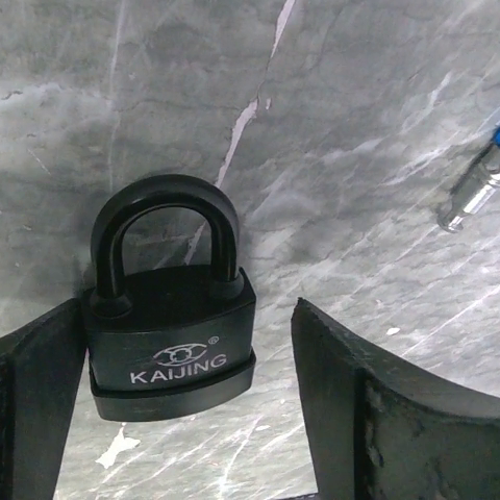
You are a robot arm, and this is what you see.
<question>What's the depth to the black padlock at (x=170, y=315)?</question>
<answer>roughly 13.4 centimetres</answer>
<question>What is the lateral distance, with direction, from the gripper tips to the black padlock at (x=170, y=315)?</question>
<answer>left: 0.5 centimetres</answer>
